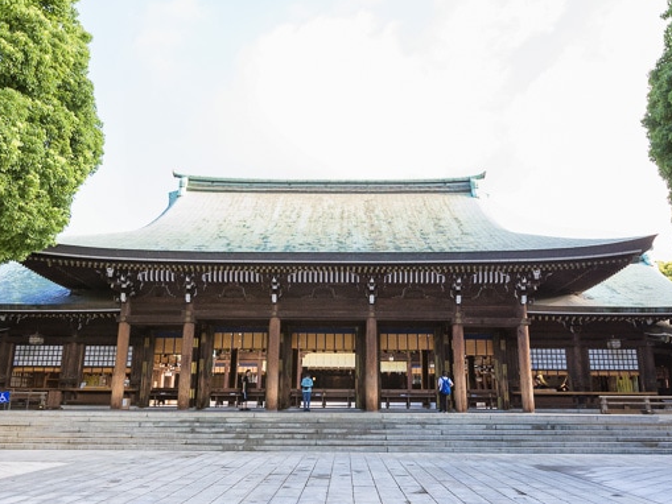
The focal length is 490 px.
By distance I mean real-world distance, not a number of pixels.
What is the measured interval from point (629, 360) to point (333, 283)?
40.5 feet

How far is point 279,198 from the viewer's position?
23.7 metres

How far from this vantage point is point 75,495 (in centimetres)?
741

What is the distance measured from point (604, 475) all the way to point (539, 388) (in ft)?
34.4

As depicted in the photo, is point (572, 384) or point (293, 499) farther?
point (572, 384)

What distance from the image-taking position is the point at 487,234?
63.1 feet

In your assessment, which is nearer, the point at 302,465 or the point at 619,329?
the point at 302,465

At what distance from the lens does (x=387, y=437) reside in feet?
44.6

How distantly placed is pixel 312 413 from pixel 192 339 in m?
5.01

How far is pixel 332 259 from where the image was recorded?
1596cm

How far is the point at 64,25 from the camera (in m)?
10.5

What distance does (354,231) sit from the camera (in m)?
19.7

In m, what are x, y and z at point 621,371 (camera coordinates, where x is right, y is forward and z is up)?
(11.19, 19.79, -4.68)

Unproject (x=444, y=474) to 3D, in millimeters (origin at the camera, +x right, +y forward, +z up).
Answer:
(2063, 9599, -4243)

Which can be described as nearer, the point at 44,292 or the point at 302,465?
the point at 302,465

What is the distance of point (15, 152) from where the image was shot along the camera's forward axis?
27.5 ft

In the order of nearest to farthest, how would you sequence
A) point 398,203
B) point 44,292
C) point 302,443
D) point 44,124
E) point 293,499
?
point 293,499 < point 44,124 < point 302,443 < point 44,292 < point 398,203

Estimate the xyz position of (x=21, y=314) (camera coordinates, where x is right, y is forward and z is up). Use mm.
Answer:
(-11579, 18034, -2305)

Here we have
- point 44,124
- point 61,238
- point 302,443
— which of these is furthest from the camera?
point 61,238

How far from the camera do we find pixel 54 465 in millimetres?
10518

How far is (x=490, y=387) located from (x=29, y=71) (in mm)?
18214

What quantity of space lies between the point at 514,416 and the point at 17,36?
1530 cm

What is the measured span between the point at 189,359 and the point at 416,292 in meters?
8.22
